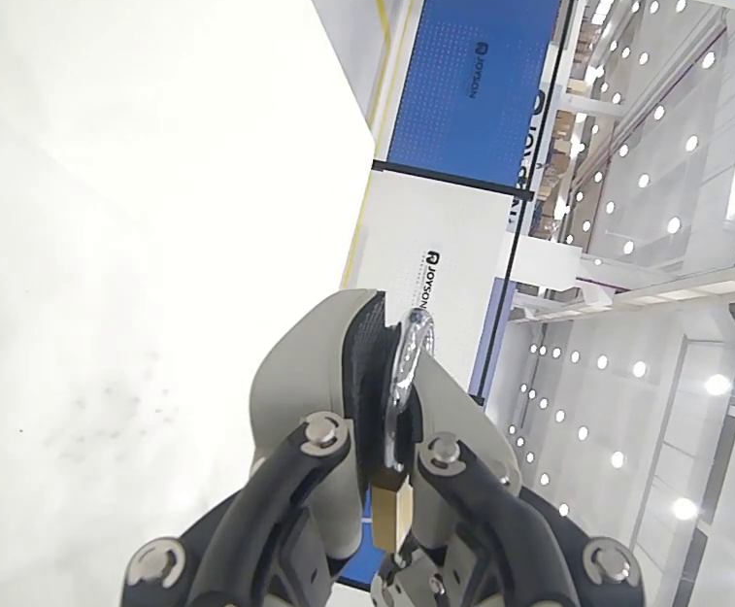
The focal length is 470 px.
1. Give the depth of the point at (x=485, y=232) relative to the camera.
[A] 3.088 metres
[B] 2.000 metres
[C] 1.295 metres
A
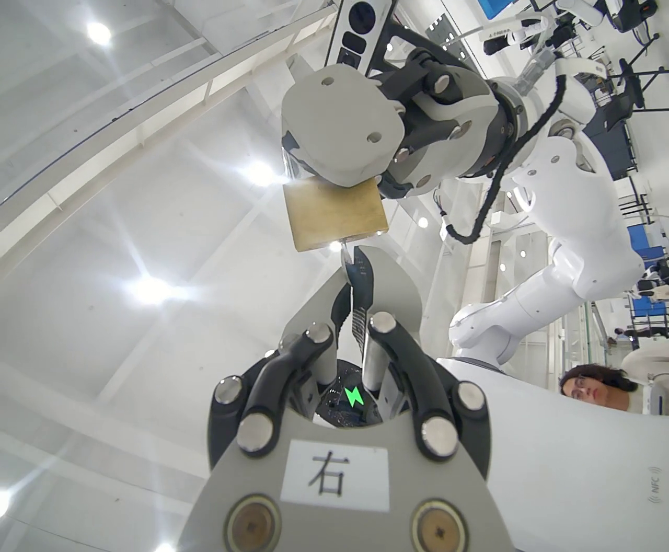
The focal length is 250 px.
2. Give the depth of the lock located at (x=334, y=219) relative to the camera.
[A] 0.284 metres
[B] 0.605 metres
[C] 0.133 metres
C
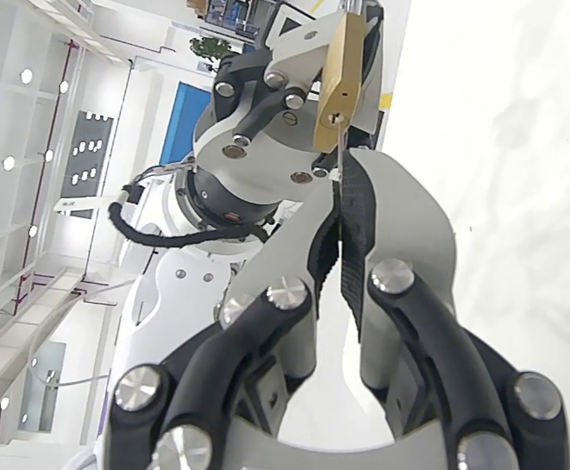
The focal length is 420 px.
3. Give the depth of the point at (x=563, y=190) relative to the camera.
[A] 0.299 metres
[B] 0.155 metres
A
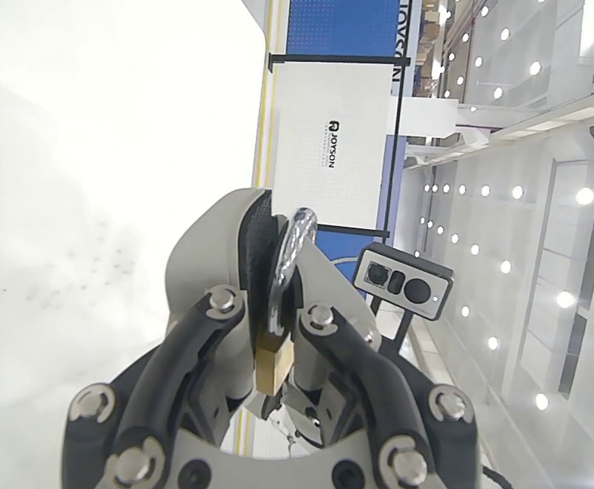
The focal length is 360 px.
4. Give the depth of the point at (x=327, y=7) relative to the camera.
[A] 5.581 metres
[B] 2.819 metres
B
